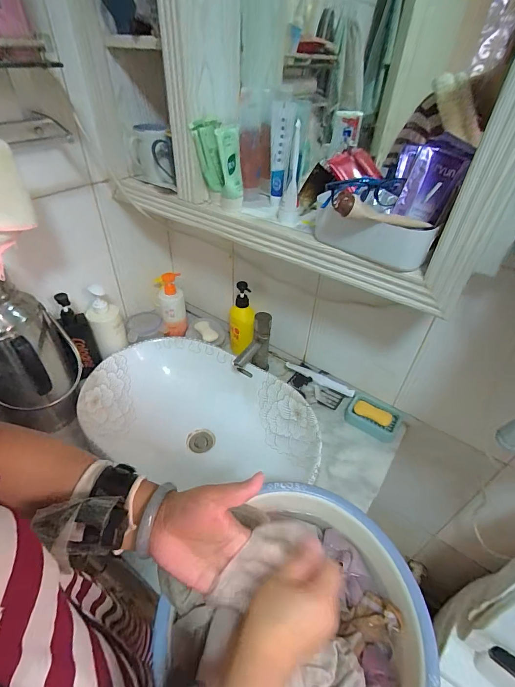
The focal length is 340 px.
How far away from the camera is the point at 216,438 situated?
2.847 ft

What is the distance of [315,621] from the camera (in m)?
0.316

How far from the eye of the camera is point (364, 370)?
83.8 centimetres

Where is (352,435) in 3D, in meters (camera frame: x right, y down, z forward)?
(0.224, 0.218, 0.798)

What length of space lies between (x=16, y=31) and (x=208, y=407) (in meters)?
0.776

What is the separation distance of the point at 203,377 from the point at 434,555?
2.951ft

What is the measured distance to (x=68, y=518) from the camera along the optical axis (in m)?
0.303

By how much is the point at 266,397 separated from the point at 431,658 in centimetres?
54.7

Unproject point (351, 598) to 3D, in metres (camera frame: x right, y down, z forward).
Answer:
(0.138, 0.375, 0.497)

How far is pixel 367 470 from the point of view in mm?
738

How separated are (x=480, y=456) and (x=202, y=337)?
2.500 ft

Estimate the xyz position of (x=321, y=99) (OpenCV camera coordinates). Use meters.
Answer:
(0.232, -0.880, 1.217)

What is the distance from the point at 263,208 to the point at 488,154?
0.381m

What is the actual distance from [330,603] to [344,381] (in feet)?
1.952

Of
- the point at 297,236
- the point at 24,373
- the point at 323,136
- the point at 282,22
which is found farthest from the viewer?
the point at 323,136

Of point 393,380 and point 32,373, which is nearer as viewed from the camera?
point 32,373

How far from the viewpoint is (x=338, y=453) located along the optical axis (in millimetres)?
768

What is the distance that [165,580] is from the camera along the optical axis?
0.434 meters

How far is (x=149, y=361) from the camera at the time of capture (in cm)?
92.1

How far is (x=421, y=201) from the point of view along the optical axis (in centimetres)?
50.5

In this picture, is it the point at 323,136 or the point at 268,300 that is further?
the point at 323,136

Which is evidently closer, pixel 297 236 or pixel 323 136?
pixel 297 236

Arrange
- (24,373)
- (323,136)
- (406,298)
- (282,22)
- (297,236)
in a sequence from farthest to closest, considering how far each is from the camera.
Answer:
(323,136) → (282,22) → (24,373) → (297,236) → (406,298)
